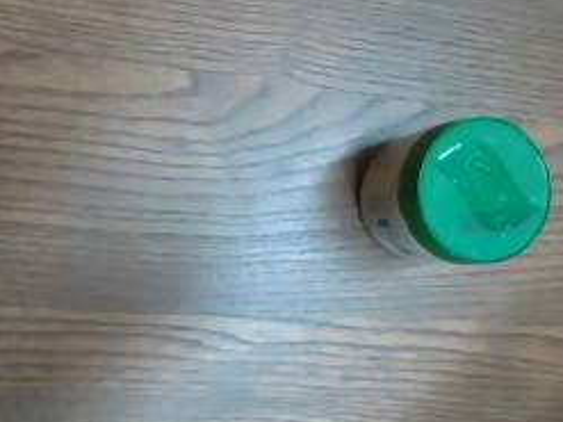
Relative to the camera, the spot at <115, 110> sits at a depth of 14.7 in.
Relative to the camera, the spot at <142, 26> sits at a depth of 14.9 in.
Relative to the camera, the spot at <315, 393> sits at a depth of 15.3 in.
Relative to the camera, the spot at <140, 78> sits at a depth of 14.9 in.
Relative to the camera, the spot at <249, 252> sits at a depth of 15.1 in.
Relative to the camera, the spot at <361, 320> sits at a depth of 15.5 in.
